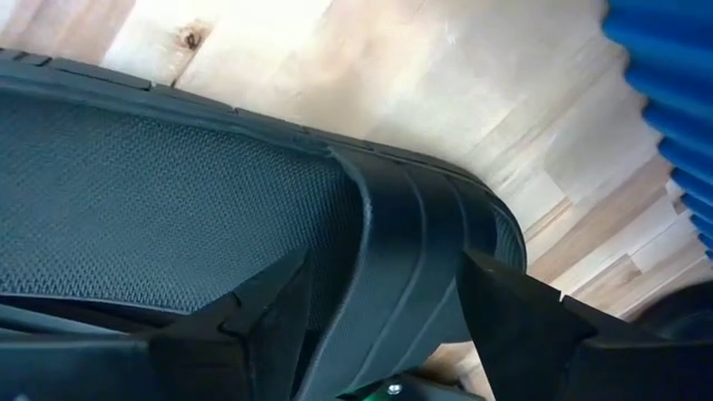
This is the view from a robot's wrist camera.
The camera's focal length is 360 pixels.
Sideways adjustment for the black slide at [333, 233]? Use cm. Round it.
Roughly 2 cm left for the black slide at [333, 233].
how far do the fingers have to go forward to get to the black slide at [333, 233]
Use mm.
Approx. 31 mm.
